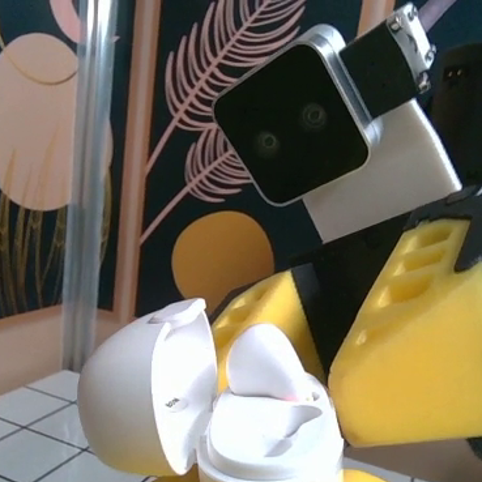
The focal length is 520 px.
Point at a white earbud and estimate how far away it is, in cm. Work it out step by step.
Pixel: (264, 366)
Endpoints: (228, 357), (301, 364)
Span in pixels = √((301 - 228)² + (364 - 357)²) = 73 px
Actual span ≈ 1.2 cm
Depth = focal length × actual span / span in pixels = 520 × 1.2 / 73 = 8.5 cm
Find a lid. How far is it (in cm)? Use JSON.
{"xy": [148, 382], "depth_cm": 6.7}
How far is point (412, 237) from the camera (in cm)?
13.2
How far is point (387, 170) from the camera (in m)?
0.173
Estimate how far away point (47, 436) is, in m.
0.682
